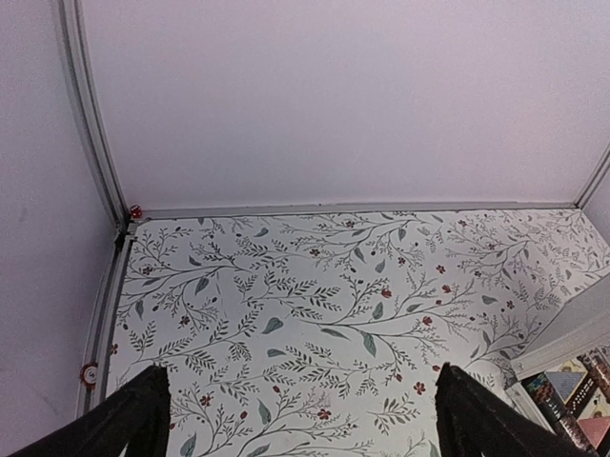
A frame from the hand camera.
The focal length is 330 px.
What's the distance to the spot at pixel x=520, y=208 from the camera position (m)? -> 0.657 meters.
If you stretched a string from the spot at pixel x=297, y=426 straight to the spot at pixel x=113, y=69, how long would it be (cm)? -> 51.6 centimeters.
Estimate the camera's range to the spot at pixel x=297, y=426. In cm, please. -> 32.0 centimeters.
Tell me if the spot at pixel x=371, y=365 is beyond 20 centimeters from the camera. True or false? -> True.
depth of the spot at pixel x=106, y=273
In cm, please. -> 47.3 centimeters.
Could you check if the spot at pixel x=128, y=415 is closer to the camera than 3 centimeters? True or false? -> False.
